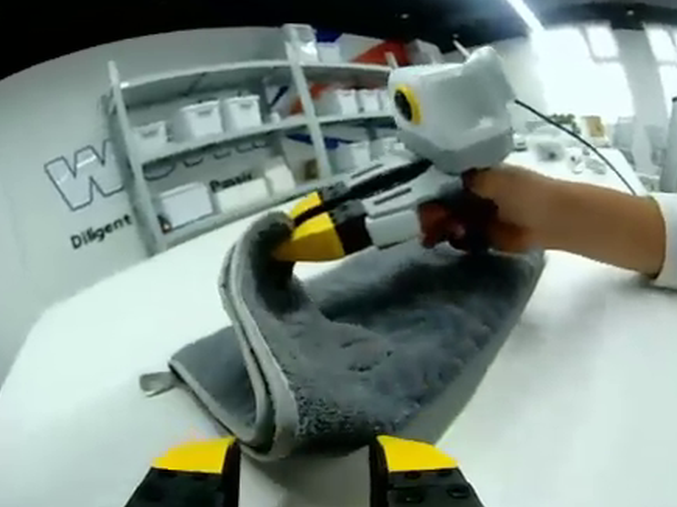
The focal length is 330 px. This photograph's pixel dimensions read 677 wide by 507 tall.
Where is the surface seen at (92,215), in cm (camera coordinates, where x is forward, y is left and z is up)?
(195.6, 180.9, 34.8)

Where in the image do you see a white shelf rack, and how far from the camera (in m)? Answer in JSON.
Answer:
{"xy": [246, 125], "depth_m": 2.237}

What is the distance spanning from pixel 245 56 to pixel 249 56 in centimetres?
5.1

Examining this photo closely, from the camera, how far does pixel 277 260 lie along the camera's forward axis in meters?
0.260

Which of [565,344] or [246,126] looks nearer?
[565,344]

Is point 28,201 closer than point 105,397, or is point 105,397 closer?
point 105,397

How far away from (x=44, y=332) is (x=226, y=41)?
310.9 cm

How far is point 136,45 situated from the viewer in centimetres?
201.4

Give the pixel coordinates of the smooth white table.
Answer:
(604,420)

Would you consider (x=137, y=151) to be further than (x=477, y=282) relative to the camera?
Yes

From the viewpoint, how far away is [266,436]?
5.17 inches

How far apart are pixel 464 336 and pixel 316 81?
348.4 cm

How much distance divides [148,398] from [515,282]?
0.315m

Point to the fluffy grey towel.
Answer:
[378,342]

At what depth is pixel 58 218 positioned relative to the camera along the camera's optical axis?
176.7 centimetres

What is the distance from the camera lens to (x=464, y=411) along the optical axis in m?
0.148

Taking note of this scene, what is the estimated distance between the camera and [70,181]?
5.949ft

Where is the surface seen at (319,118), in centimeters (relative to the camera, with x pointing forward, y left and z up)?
(272.2, 13.7, 118.3)

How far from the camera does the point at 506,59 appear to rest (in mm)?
4374

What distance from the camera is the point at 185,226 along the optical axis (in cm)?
213.0
